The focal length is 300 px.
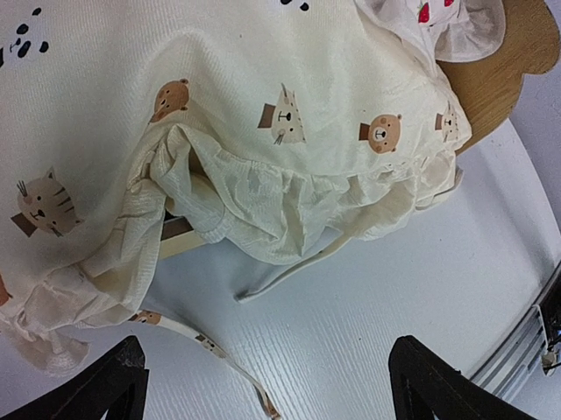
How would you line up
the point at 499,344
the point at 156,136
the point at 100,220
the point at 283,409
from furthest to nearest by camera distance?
the point at 499,344, the point at 283,409, the point at 156,136, the point at 100,220

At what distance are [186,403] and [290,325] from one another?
0.393 ft

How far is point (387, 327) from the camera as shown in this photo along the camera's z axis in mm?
281

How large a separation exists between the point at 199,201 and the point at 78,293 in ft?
0.27

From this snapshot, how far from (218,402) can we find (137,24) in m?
0.27

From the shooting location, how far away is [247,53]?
0.11m

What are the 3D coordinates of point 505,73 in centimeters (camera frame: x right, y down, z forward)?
(21.9, -12.3, 20.1)

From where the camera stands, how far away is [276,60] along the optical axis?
13.1 centimetres

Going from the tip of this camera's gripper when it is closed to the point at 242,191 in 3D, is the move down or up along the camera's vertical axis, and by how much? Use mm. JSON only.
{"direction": "up", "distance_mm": 60}

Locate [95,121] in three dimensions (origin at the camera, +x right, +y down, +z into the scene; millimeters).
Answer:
(-67, -32, 97)

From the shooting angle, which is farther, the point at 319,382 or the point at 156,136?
the point at 319,382

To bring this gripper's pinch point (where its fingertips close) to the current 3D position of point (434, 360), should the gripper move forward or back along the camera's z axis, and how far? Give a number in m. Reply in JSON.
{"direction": "back", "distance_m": 0.022}

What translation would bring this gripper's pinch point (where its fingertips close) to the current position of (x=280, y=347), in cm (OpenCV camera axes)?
(0.8, 7.6, 15.6)

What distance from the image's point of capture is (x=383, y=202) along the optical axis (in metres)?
0.24

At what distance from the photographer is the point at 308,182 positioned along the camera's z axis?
0.18 meters

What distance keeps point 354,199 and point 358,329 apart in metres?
0.14

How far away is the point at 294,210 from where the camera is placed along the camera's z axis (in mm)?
176

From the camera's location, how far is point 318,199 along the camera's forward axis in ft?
0.59

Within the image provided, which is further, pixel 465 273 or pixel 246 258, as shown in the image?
pixel 465 273

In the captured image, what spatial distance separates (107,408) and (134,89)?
11.0 cm

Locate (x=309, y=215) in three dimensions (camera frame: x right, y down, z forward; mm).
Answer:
(23, 6, 179)

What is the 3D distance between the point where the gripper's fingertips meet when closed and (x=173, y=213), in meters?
0.08

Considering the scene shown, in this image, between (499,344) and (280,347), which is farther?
(499,344)

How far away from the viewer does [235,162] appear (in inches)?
6.05

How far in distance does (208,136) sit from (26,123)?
87 mm

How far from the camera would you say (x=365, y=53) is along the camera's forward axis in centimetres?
15.1

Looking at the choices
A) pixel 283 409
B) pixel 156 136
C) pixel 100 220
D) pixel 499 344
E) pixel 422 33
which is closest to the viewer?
pixel 100 220
